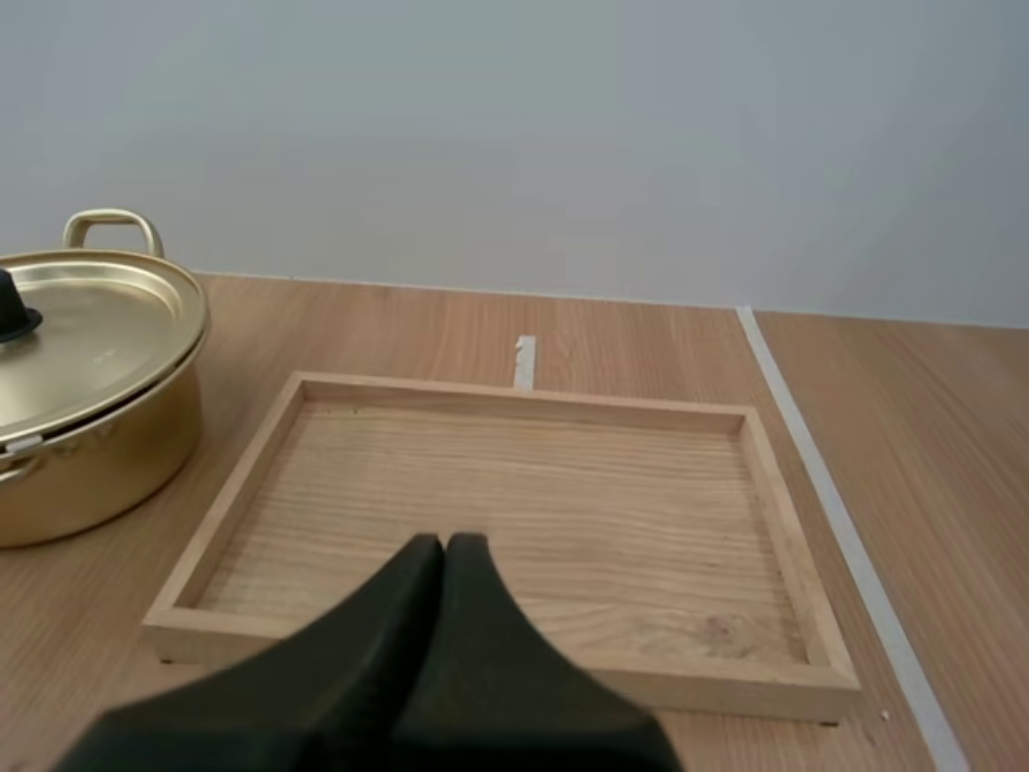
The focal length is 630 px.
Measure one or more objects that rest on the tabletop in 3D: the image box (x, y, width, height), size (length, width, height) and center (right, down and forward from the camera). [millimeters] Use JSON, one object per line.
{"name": "wooden tray", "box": [145, 373, 714, 349], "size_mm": [255, 157, 24], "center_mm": [-1, 61, 287]}

